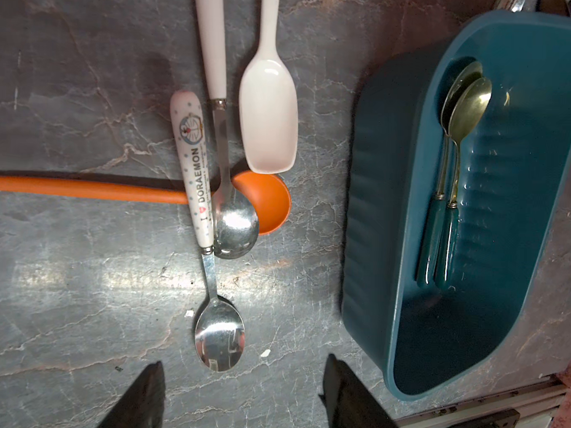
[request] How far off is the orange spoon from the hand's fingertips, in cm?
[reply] The Euclidean distance from the gripper fingertips to the orange spoon is 10.6 cm.
